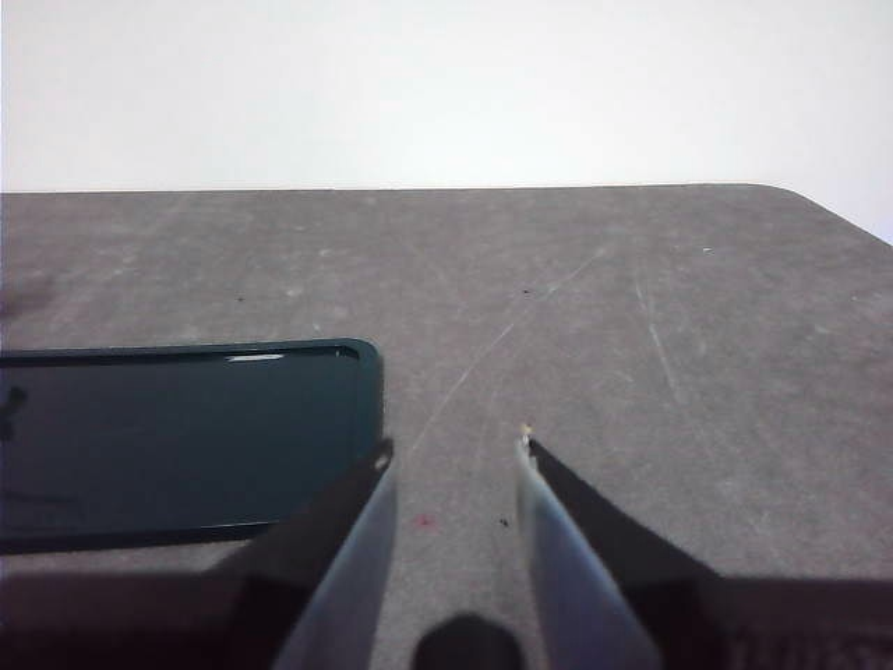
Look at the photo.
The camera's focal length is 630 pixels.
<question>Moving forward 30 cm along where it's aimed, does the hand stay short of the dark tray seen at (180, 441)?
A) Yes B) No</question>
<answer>B</answer>
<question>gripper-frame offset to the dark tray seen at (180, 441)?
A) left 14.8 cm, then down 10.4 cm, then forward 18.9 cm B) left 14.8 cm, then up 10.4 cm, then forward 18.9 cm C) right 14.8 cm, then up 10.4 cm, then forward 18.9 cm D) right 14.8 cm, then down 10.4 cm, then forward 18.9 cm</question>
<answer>A</answer>
